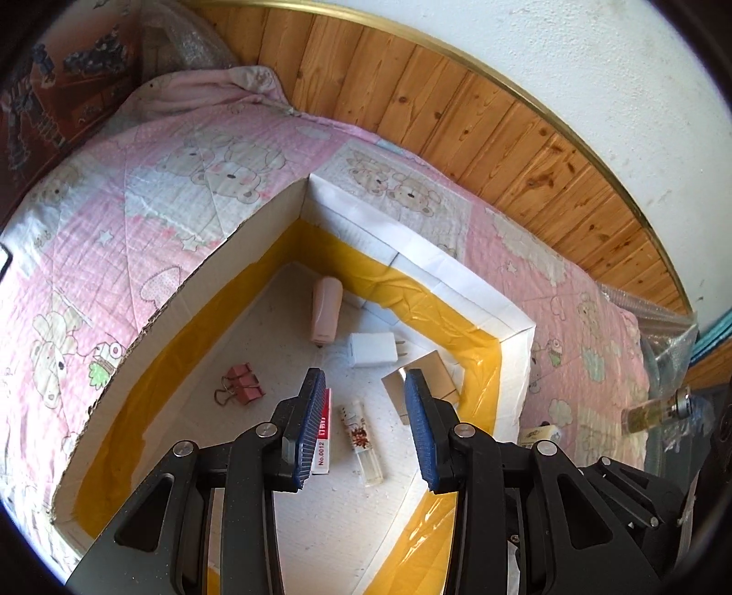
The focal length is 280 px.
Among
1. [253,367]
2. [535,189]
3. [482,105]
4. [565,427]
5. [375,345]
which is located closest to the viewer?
[253,367]

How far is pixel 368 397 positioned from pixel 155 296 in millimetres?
234

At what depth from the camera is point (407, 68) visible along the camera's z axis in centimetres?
33.8

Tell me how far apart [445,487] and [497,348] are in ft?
0.659

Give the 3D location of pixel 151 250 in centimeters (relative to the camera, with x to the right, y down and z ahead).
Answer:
(-23.2, -6.0, 24.6)

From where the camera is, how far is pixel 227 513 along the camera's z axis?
45 millimetres

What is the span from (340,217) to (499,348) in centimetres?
18.0

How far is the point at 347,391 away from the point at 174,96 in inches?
21.81

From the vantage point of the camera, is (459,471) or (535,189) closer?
(459,471)

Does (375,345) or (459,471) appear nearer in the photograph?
(459,471)

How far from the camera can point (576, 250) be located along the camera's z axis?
0.508 metres

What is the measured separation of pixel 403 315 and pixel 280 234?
13.7 cm

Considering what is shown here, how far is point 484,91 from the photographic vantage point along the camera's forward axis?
0.330m

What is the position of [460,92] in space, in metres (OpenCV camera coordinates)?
(0.160, -0.347, 0.346)

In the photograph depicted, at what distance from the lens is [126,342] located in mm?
198

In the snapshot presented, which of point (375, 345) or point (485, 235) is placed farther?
point (485, 235)

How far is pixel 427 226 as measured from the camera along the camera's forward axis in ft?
1.294

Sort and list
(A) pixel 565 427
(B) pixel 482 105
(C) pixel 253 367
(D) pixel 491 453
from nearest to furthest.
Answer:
(D) pixel 491 453, (C) pixel 253 367, (A) pixel 565 427, (B) pixel 482 105

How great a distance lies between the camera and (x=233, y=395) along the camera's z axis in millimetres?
217

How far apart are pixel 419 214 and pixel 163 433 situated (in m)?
0.417

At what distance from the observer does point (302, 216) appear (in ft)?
0.756

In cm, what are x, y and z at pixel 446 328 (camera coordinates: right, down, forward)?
(7.9, 2.3, 25.7)

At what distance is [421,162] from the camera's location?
0.474 m
